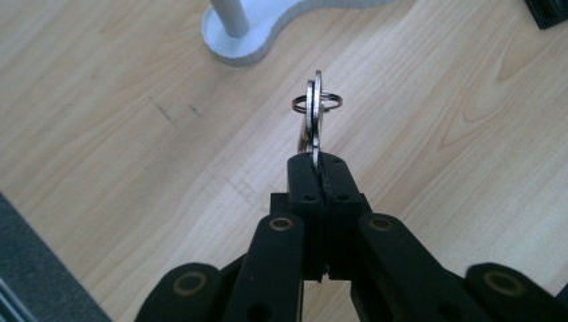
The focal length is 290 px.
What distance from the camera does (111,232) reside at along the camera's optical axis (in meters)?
0.24

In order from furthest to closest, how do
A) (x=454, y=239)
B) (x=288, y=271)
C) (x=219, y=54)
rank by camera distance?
(x=219, y=54)
(x=454, y=239)
(x=288, y=271)

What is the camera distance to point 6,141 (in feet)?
0.85

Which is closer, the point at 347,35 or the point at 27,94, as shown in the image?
the point at 347,35

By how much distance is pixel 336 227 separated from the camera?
0.08 m

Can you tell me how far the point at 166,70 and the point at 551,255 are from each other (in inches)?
13.05

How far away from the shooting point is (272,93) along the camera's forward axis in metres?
0.24

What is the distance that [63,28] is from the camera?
266 mm

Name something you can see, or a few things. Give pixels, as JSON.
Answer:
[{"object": "thin ring", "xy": [335, 97]}]

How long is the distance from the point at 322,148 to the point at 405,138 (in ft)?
0.21

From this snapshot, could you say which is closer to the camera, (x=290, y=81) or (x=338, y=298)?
(x=338, y=298)

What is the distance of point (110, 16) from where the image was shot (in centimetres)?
26.3

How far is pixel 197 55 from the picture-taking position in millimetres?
251

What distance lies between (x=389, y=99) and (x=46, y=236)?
0.31m

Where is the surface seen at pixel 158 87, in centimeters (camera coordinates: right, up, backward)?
(-10.9, 6.3, -25.1)

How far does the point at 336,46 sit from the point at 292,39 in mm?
37

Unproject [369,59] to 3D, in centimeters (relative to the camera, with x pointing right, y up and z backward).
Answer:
(6.9, 8.3, -23.7)

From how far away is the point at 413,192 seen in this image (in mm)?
222
